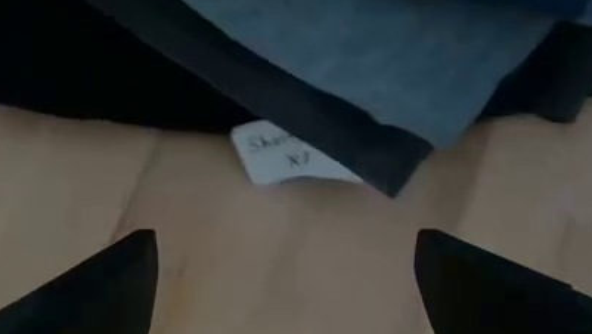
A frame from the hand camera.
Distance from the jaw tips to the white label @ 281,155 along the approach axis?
0.100 metres.
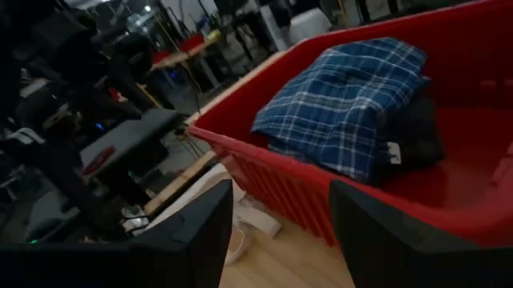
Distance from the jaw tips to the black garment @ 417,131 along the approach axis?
0.316 metres.
